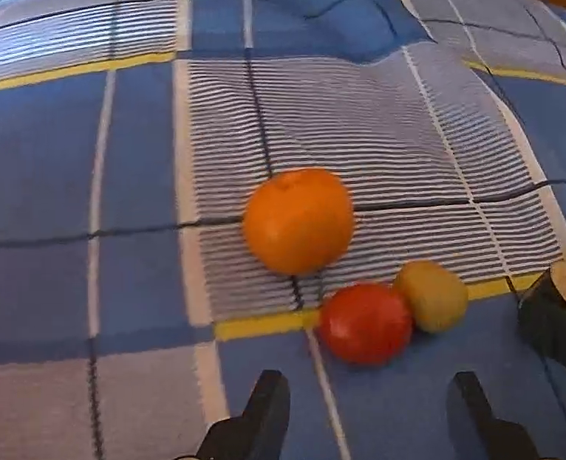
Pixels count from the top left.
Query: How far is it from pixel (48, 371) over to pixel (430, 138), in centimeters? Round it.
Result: Approx. 21 centimeters
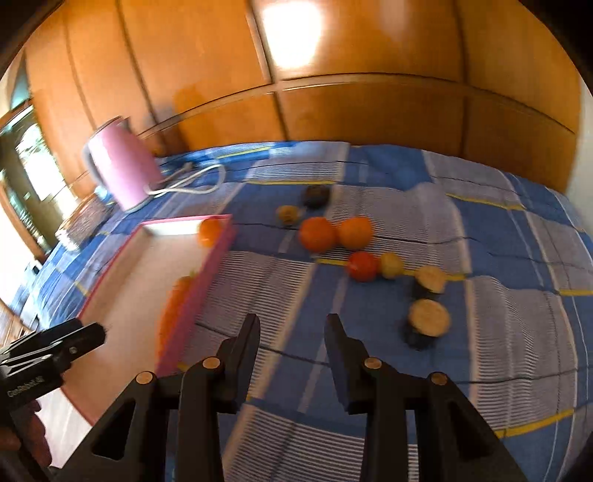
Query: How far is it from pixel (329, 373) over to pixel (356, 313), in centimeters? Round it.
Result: Approx. 6 centimeters
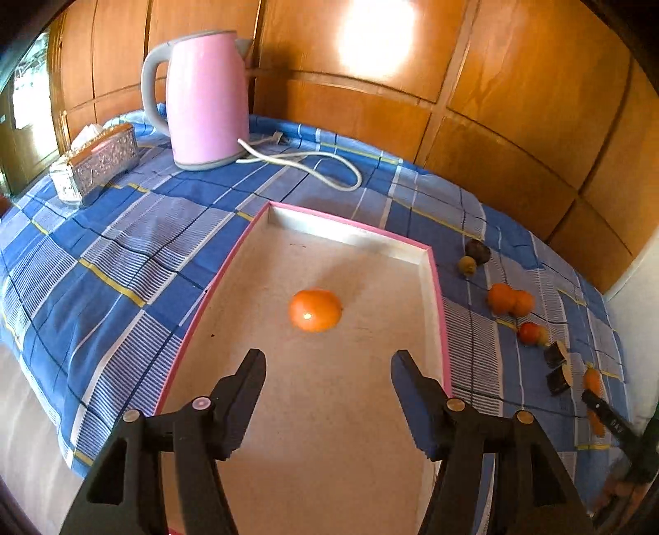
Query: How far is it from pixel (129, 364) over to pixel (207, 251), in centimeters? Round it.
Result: Approx. 14 centimeters
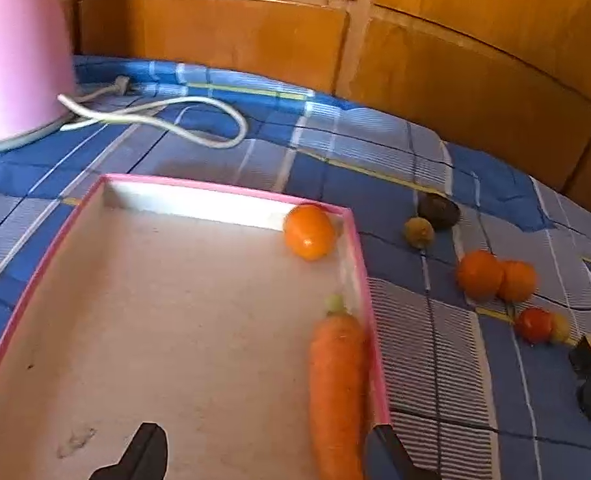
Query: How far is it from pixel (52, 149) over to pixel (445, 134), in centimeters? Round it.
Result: Approx. 50 centimeters
